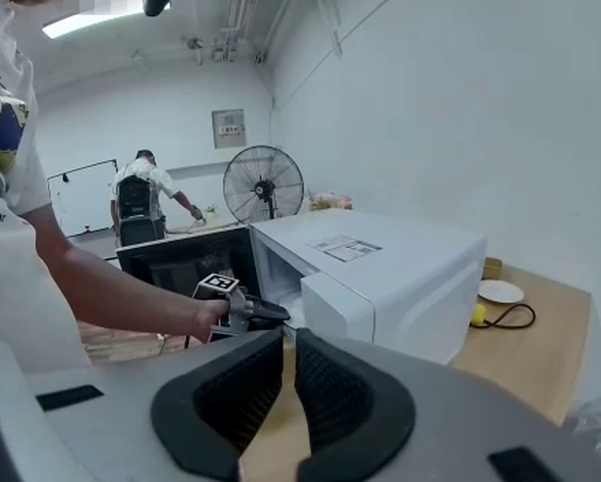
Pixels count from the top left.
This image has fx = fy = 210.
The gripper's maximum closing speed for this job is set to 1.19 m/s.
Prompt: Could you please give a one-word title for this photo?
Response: Workspace

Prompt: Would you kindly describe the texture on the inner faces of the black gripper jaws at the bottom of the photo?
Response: The inner faces have a fine, raised, grid-like texture.

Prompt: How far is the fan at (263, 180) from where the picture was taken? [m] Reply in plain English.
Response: Depth: 1.78 metres.

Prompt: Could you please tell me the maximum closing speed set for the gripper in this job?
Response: 1.19 m/s

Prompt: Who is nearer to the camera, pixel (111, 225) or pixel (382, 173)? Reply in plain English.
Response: Pixel (382, 173) is closest.

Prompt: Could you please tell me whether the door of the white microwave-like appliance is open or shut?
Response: It is open.

